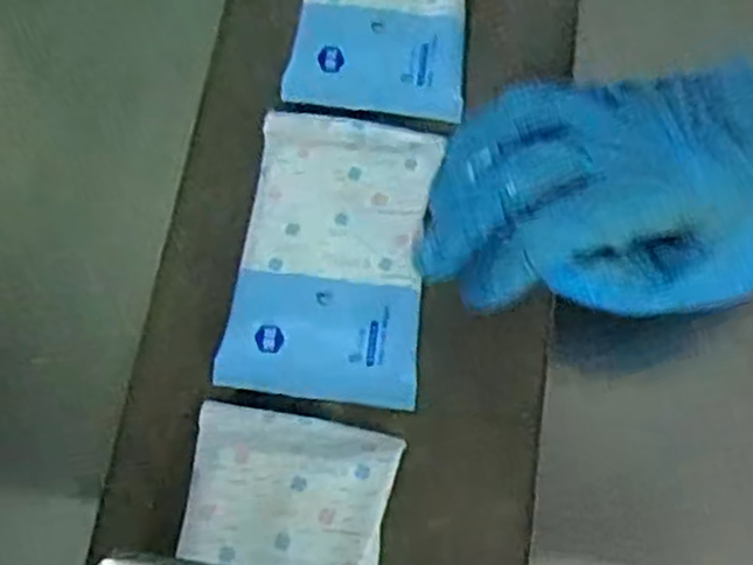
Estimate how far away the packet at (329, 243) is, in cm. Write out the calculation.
Edge pixels: (344, 116), (309, 401)
Actual size ≈ 12.9 cm
Size in pixels = √((344 − 309)² + (401 − 116)²) = 287 px
Focal length ≈ 850 px
Distance from the camera = focal length × actual size / size in pixels = 850 × 12.9 / 287 = 38.2 cm
